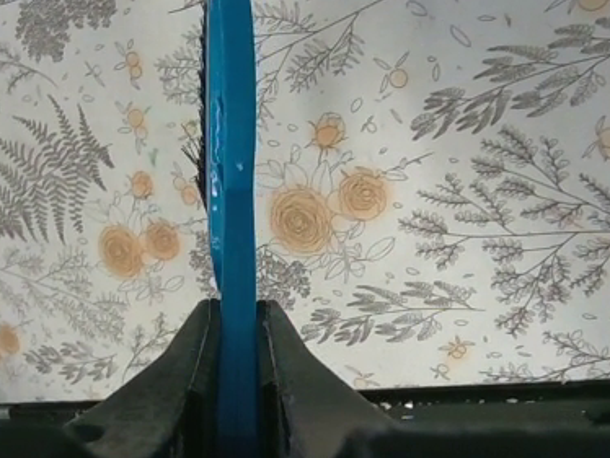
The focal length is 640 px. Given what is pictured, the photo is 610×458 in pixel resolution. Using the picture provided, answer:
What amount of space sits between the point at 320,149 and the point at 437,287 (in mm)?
97

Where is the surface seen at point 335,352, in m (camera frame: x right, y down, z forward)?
(0.017, 0.074, 0.387)

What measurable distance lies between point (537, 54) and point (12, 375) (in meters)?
0.489

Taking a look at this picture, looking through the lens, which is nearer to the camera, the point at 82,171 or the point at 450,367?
the point at 450,367

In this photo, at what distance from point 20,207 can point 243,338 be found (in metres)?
0.405

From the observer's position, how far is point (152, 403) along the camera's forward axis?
86 millimetres

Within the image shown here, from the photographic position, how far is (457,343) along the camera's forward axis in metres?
0.351

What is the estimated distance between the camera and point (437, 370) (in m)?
0.361

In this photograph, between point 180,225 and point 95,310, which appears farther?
point 95,310

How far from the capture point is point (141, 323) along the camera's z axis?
0.453 meters

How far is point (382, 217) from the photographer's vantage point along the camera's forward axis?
0.349 metres

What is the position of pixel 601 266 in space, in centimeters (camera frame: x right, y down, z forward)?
(13.6, 1.7, 30.9)

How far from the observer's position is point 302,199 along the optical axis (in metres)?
0.366

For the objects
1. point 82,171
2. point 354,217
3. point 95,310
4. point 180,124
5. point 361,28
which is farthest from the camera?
point 95,310

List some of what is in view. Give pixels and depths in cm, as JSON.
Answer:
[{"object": "blue brush", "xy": [229, 165], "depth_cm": 15.3}, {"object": "floral table", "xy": [530, 165], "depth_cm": 30.9}]

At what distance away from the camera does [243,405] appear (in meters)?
0.124

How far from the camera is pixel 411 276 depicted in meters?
0.351

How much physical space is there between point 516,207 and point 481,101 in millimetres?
53
